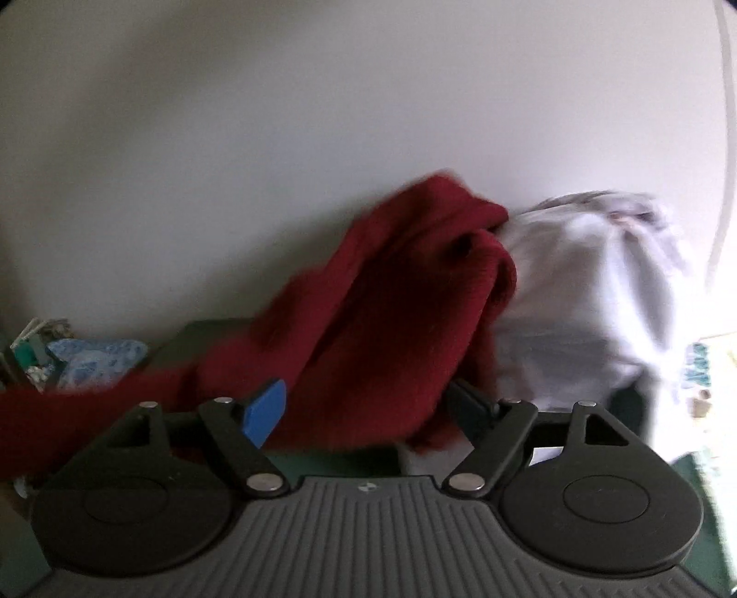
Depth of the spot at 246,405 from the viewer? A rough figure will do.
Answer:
Roughly 9 centimetres.
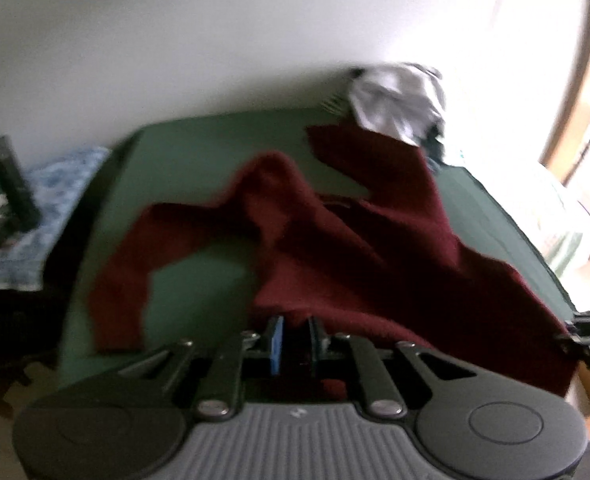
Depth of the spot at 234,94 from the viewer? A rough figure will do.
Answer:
Roughly 70 centimetres.
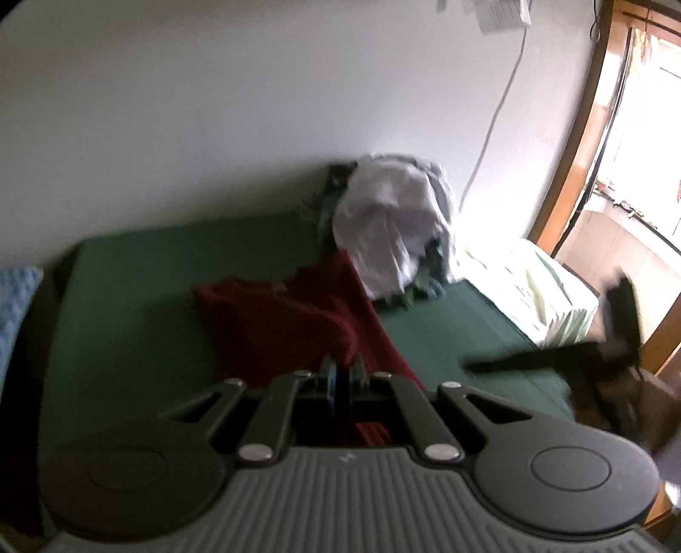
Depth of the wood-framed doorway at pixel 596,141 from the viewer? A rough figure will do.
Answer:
Roughly 106 centimetres.
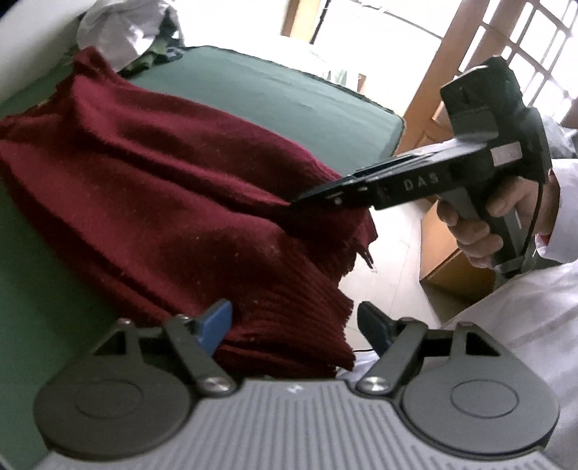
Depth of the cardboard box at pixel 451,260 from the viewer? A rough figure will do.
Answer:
Roughly 107 centimetres.
